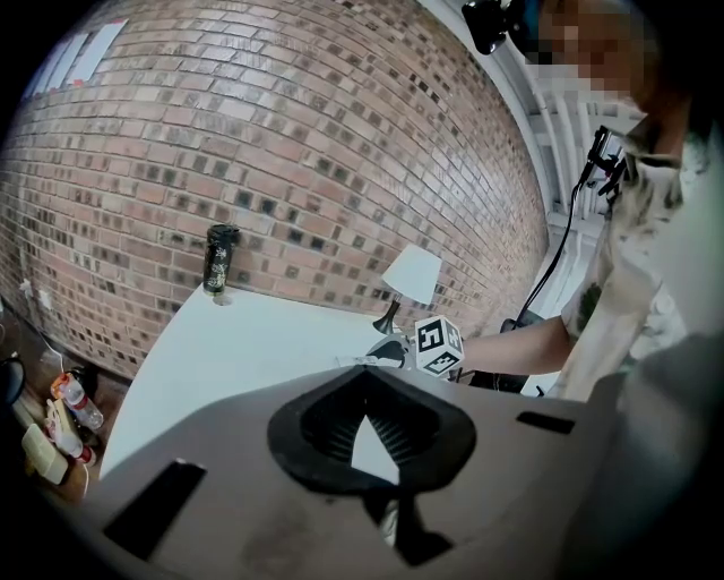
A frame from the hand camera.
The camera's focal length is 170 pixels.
- The surface at (477, 323) vs the surface at (458, 141): is the first one farther from the camera? Yes or no?
- Yes
- Depth ordering question: the surface at (213, 348) in front of the surface at (506, 245) relative to the camera? Yes or no?
- Yes
- the surface at (463, 181) or the surface at (515, 261) nearer to camera
Reply in plain English.
- Of the surface at (463, 181) and the surface at (515, 261), the one in front from the camera's view is the surface at (463, 181).
